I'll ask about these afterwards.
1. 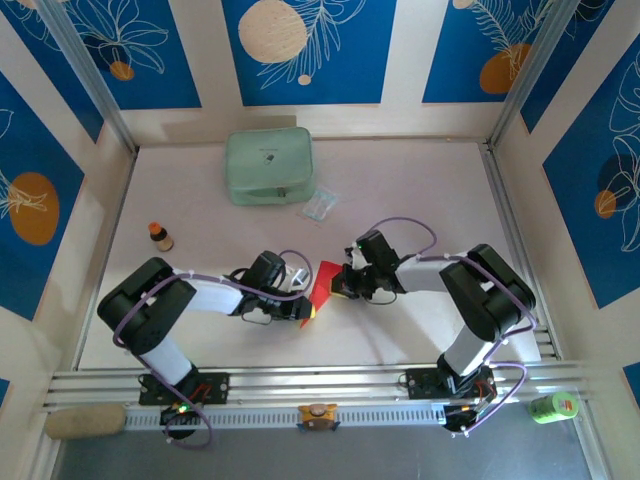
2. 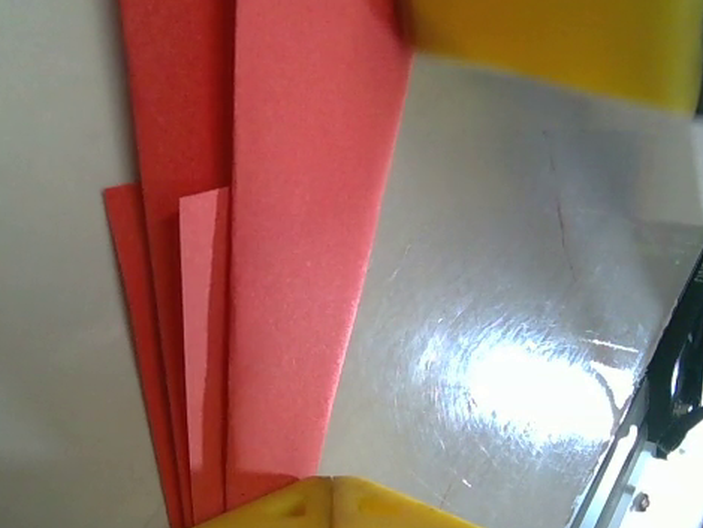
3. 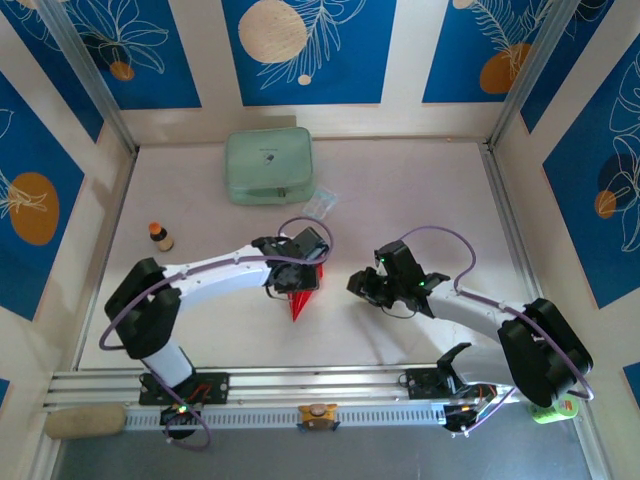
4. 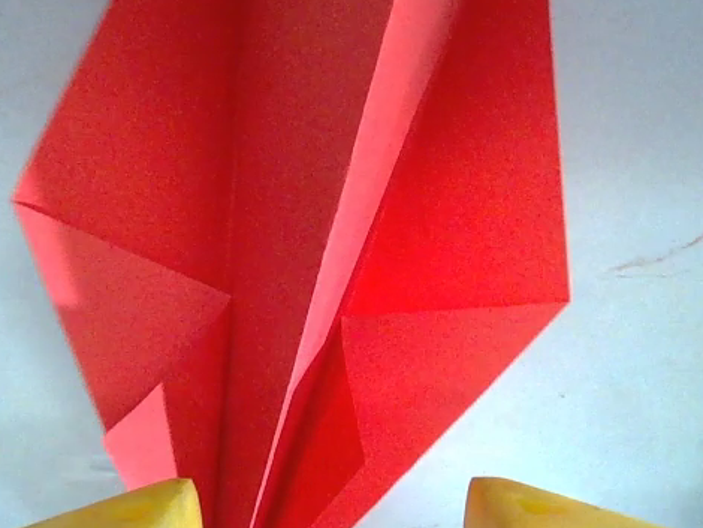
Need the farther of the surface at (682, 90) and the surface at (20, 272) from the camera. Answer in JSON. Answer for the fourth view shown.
{"result": "surface at (682, 90)"}
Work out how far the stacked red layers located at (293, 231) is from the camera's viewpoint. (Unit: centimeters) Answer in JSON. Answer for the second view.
{"result_cm": 8.0}
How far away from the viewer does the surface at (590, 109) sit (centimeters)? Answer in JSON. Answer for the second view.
{"result_cm": 17.0}
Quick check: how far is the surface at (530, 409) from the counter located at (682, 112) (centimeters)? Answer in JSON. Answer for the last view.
{"result_cm": 8.7}
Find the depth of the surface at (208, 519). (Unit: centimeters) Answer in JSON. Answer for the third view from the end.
{"result_cm": 7.6}
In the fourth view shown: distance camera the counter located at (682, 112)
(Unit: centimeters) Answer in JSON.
{"result_cm": 15.7}
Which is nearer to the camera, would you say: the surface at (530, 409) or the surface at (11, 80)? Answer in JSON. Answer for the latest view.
{"result": "surface at (11, 80)"}
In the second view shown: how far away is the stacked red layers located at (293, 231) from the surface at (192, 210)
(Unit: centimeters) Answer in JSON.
{"result_cm": 1.7}
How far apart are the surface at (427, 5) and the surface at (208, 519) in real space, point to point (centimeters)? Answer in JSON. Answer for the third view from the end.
{"result_cm": 7.6}
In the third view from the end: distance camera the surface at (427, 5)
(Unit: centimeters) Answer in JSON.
{"result_cm": 8.3}
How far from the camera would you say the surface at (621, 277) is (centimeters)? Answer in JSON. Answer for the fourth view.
{"result_cm": 16.1}
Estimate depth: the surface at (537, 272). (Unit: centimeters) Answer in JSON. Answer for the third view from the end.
{"result_cm": 15.7}
